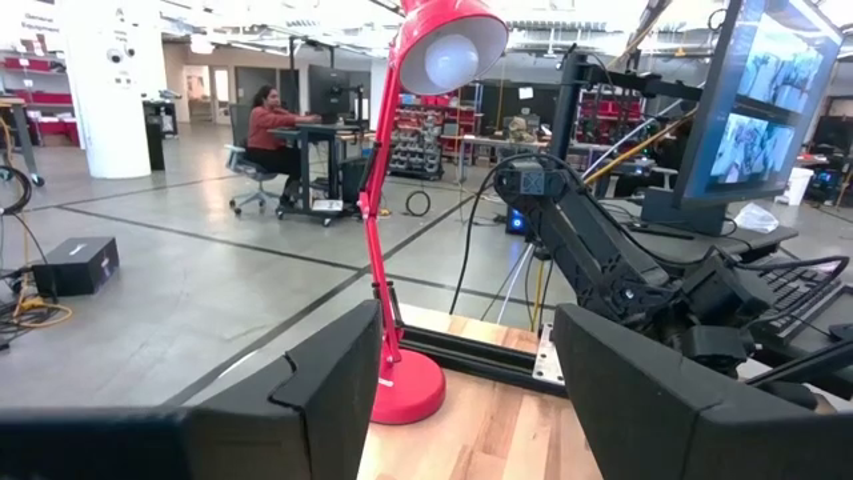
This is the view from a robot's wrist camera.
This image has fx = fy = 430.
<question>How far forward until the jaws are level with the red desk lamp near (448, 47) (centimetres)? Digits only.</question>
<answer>38.4</answer>
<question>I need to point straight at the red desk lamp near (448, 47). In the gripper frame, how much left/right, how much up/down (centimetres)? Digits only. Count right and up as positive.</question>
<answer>[0.7, 9.4]</answer>
